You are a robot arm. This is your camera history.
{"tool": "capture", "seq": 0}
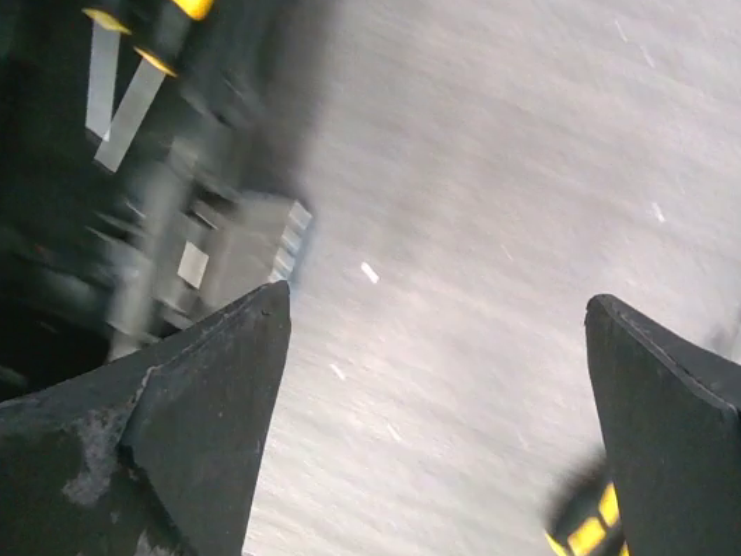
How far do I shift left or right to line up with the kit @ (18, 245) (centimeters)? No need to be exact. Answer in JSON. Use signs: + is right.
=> {"right_cm": -25}
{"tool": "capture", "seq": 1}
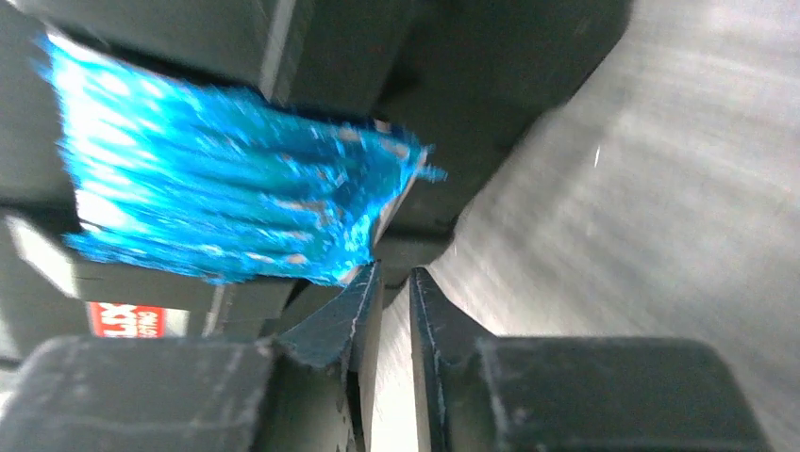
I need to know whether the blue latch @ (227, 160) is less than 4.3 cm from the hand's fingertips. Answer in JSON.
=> {"estimate": false}
